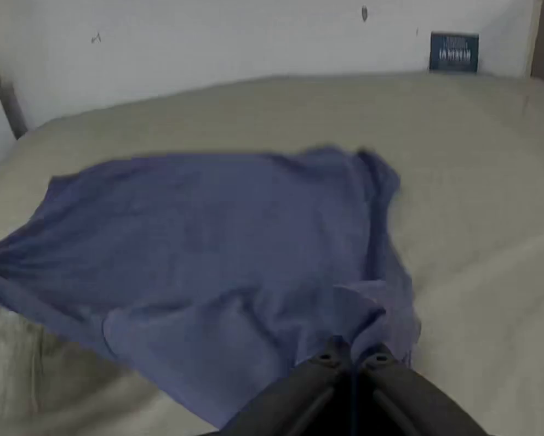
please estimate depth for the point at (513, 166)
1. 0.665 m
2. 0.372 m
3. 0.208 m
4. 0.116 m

2

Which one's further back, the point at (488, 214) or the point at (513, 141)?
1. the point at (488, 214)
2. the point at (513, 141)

2

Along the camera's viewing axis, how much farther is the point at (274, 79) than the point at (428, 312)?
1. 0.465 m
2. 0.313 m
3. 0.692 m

3

